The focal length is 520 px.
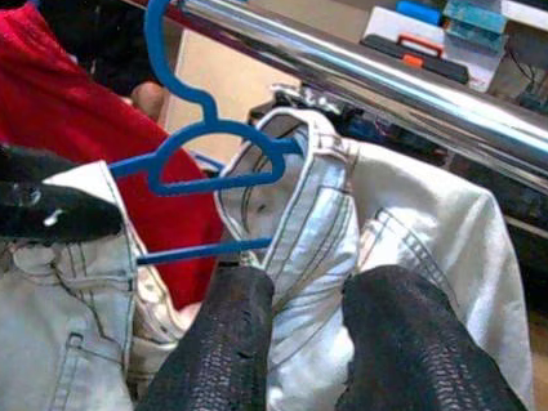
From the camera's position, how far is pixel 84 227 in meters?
0.25

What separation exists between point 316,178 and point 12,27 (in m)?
0.25

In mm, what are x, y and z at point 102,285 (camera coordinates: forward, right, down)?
(270, -89, 41)

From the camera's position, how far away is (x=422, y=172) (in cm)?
25.5

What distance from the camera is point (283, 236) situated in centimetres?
24.2

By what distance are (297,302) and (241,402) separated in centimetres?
18.4

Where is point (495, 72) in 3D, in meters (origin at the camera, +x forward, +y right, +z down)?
(1.274, 0.532, -0.318)

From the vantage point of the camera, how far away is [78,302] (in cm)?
27.0

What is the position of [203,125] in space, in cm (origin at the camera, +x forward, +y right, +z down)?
(26.2, -3.5, -4.0)

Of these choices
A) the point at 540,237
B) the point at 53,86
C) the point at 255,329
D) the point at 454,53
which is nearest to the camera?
the point at 255,329

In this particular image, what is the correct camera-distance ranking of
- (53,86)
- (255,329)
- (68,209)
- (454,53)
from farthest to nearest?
(454,53) > (53,86) > (68,209) > (255,329)

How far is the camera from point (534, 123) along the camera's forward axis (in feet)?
0.48

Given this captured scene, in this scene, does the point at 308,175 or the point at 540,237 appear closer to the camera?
the point at 308,175

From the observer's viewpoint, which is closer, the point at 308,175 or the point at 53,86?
the point at 308,175

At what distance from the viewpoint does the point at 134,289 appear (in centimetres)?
27.5

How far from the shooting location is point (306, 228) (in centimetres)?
24.1

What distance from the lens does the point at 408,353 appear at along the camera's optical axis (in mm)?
72

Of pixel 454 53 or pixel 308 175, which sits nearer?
pixel 308 175

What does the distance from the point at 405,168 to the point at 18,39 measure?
0.27 meters

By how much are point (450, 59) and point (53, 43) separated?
42.25 inches

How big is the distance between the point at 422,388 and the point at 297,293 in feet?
0.59

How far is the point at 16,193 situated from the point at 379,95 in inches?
6.27

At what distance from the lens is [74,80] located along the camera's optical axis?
375 millimetres
